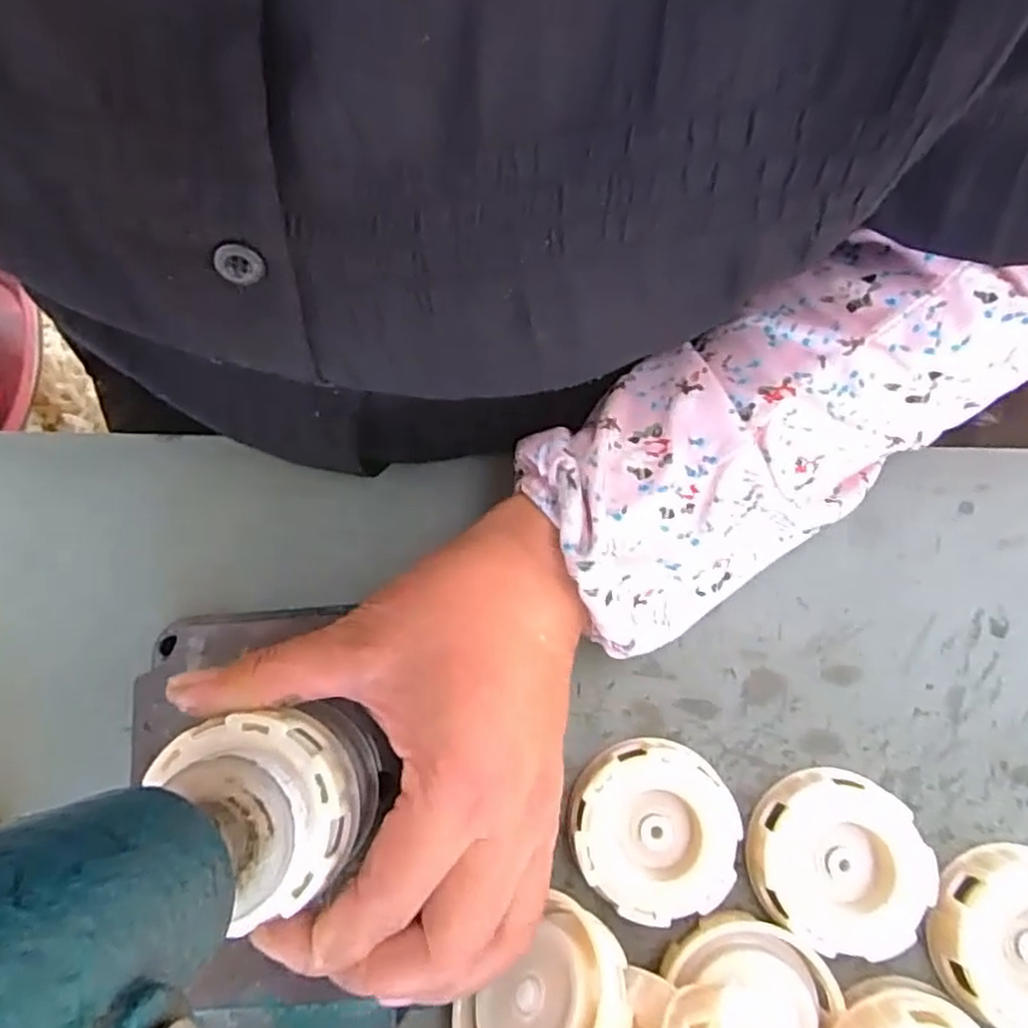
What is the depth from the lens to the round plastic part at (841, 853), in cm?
27.0
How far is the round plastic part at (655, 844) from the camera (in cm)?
27.4
